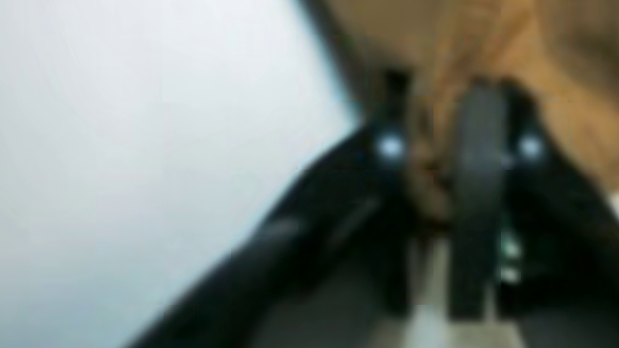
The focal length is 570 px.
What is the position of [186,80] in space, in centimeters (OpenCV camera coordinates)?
(-2.3, -1.8, 11.9)

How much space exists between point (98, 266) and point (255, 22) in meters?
0.05

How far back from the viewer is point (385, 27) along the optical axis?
0.11m

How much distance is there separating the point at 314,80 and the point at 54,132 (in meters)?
0.05

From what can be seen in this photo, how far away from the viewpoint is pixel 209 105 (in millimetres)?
119

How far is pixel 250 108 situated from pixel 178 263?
32mm

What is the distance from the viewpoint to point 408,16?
10.7 cm

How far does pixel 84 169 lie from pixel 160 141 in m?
0.01

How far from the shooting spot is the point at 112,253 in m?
0.12

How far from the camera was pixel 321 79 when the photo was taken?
0.12 metres

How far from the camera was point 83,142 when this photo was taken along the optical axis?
0.12 meters

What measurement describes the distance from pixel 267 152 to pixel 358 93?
2.2cm

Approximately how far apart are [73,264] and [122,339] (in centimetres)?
1.6

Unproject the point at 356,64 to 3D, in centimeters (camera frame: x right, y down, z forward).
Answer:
(1.0, -2.3, 11.9)

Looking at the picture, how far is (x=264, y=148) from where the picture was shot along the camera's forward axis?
0.12 m

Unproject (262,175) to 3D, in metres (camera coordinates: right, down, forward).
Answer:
(-0.009, 0.000, 0.117)

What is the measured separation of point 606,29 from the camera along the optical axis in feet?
0.34

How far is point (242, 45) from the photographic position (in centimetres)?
12.0
